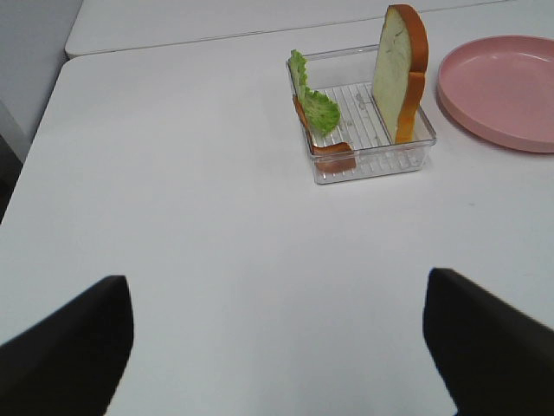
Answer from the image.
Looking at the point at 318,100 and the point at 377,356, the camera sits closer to the point at 377,356.
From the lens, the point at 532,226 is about 42.1 cm away.
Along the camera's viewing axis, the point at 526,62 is 57.9 cm out.
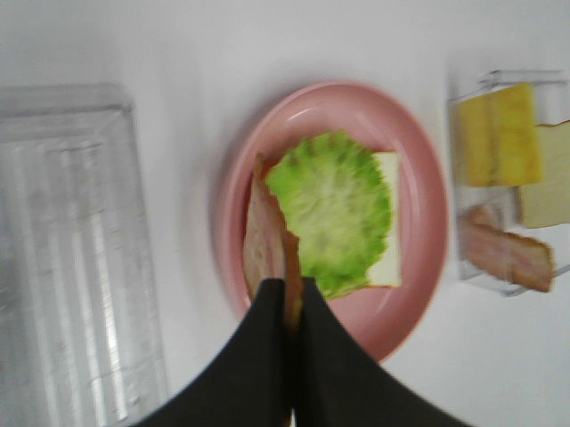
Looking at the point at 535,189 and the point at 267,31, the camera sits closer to the point at 267,31.
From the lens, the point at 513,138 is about 36.9 cm away.
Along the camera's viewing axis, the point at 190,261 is 28.6 cm out.
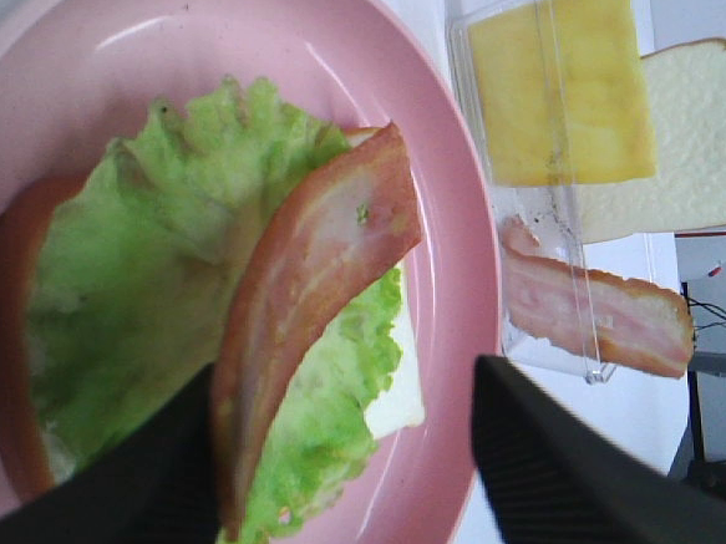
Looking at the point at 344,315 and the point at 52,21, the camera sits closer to the point at 52,21.
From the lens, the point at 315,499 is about 17.2 cm away.
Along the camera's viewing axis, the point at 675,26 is 59.3 cm out.
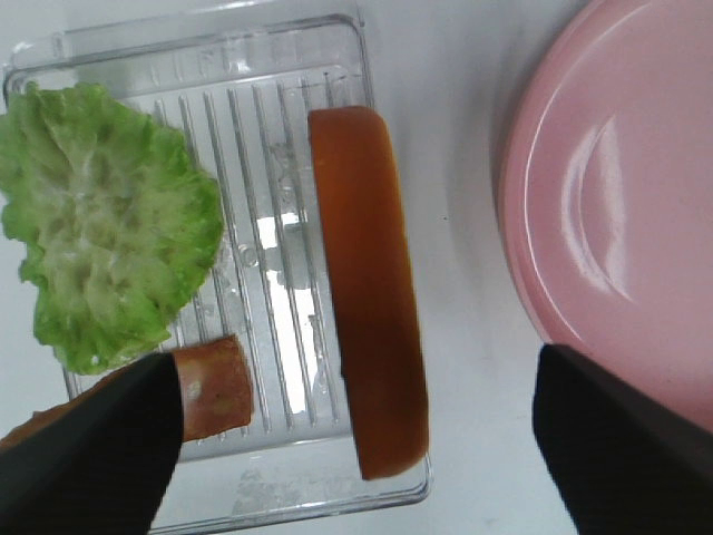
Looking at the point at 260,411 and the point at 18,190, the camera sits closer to the point at 18,190.
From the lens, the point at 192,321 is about 25.8 cm away.
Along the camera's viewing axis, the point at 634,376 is 25.4 cm out.
